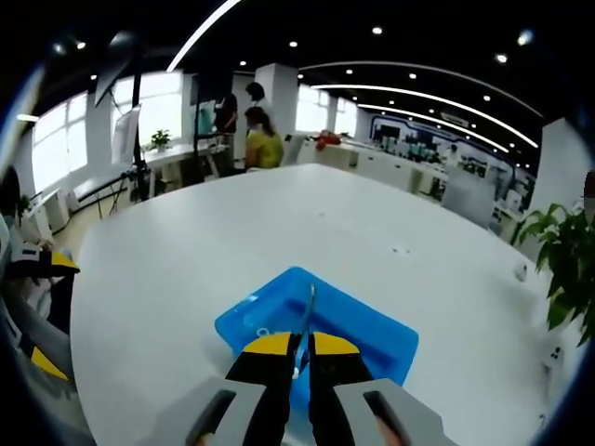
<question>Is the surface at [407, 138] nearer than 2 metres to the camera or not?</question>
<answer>no</answer>
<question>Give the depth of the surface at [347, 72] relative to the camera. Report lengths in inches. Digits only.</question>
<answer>114.9</answer>
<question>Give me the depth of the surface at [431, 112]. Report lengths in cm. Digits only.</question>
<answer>353.0</answer>
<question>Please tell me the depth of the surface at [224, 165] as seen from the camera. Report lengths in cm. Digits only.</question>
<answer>216.0</answer>
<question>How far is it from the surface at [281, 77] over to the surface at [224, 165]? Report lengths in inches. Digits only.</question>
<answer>95.5</answer>
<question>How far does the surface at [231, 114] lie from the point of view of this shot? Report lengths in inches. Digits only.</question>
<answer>79.3</answer>
